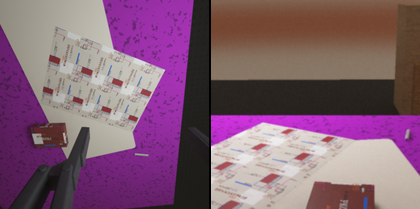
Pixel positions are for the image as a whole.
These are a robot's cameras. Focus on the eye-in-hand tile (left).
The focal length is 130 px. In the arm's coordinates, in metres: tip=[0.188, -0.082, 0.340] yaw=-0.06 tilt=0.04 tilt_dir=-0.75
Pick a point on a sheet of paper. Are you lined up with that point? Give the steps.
Sheet of paper: at (97, 81)
Going straight down, the gripper lands at: (115, 80)
Offset right in the image ≈ -0.049 m
Offset up in the image ≈ -0.004 m
Image right, in the arm's axes = (cos(yaw), sin(yaw)) = (cos(-0.06), sin(-0.06)) = (0.998, -0.060)
Image up, in the arm's axes = (-sin(yaw), cos(yaw)) = (0.060, 0.998)
Move = offset right × image right + offset up × image up = -0.049 × (0.998, -0.060) + (-0.004) × (0.060, 0.998) = (-0.049, -0.001) m
New position = tip + move = (0.188, -0.082) + (-0.049, -0.001) = (0.139, -0.083) m
Length of the move = √((-0.049)² + (-0.001)²) = 0.049 m
Lined up (within 0.02 m)? 0.049 ≥ 0.02, so no
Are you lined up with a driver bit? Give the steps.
Driver bit: at (141, 154)
Going straight down, the gripper lands at: (115, 80)
Offset right in the image ≈ 0.096 m
Offset up in the image ≈ -0.262 m
Image right, in the arm's axes = (cos(yaw), sin(yaw)) = (cos(-0.06), sin(-0.06)) = (0.998, -0.060)
Image up, in the arm's axes = (-sin(yaw), cos(yaw)) = (0.060, 0.998)
Move = offset right × image right + offset up × image up = 0.096 × (0.998, -0.060) + (-0.262) × (0.060, 0.998) = (0.080, -0.267) m
New position = tip + move = (0.188, -0.082) + (0.080, -0.267) = (0.268, -0.349) m
Length of the move = √(0.080² + (-0.267)²) = 0.279 m
Lined up (within 0.02 m)? 0.279 ≥ 0.02, so no
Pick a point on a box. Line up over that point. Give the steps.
Box: at (49, 135)
Going straight down, the gripper lands at: (115, 80)
Offset right in the image ≈ -0.198 m
Offset up in the image ≈ -0.161 m
Image right, in the arm's axes = (cos(yaw), sin(yaw)) = (cos(-0.06), sin(-0.06)) = (0.998, -0.060)
Image up, in the arm's axes = (-sin(yaw), cos(yaw)) = (0.060, 0.998)
Move = offset right × image right + offset up × image up = -0.198 × (0.998, -0.060) + (-0.161) × (0.060, 0.998) = (-0.207, -0.149) m
New position = tip + move = (0.188, -0.082) + (-0.207, -0.149) = (-0.019, -0.231) m
Length of the move = √((-0.207)² + (-0.149)²) = 0.255 m
Lined up already (within 0.02 m)? 0.255 ≥ 0.02, so no
